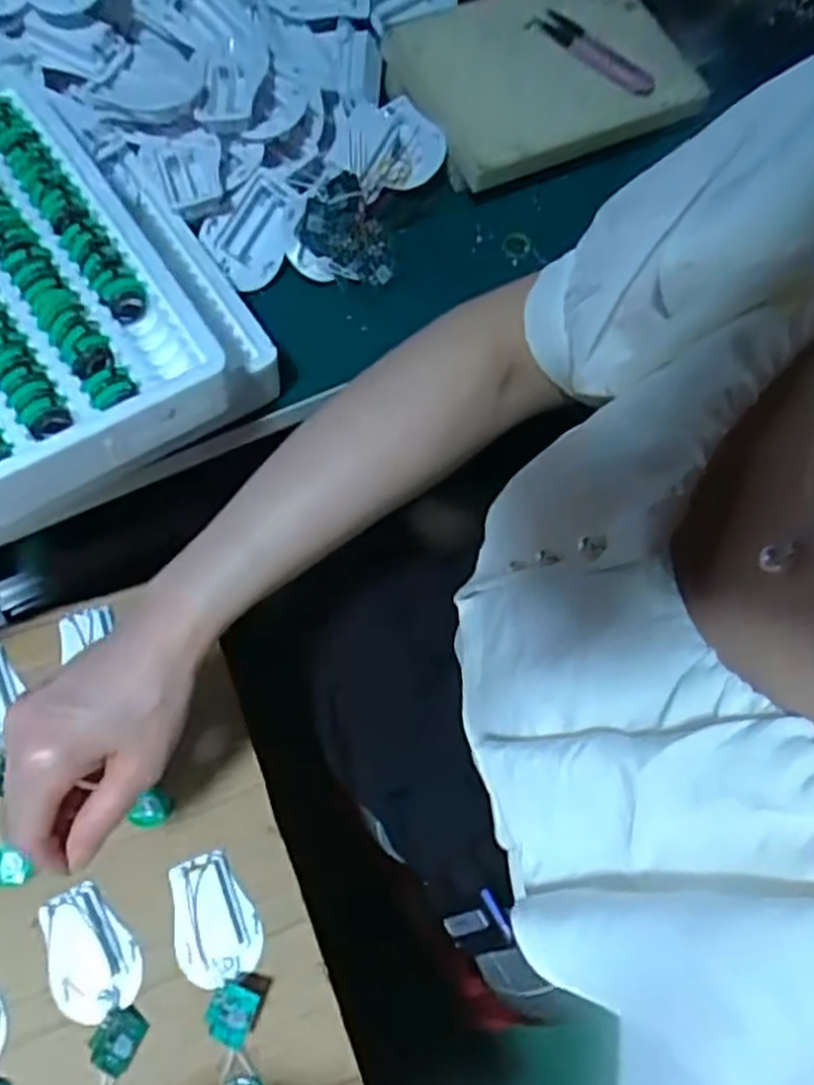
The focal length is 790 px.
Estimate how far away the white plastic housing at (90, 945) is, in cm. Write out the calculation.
Edges: (58, 894), (124, 1008)
Actual size ≈ 8.4 cm
Size in pixels = √((124 - 58)² + (1008 - 894)²) = 132 px
Depth = focal length × actual size / size in pixels = 790 × 8.4 / 132 = 50.3 cm
